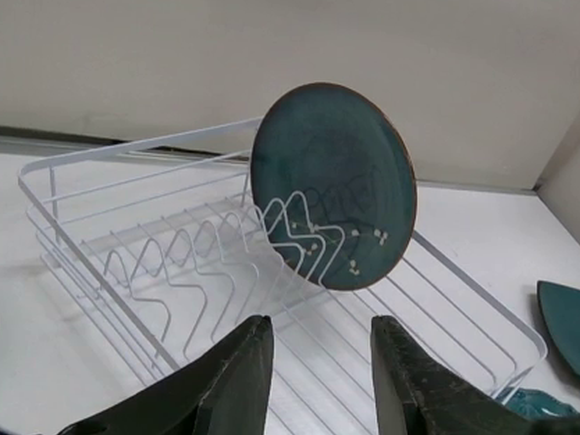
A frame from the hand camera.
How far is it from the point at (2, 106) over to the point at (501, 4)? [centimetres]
About 63.4 cm
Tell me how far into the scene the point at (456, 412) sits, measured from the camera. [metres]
About 0.076 m
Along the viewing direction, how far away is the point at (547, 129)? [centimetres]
About 93.9 cm
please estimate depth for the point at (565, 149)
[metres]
About 0.982 m
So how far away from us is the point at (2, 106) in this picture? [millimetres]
About 639 mm
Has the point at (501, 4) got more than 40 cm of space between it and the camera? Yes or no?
Yes
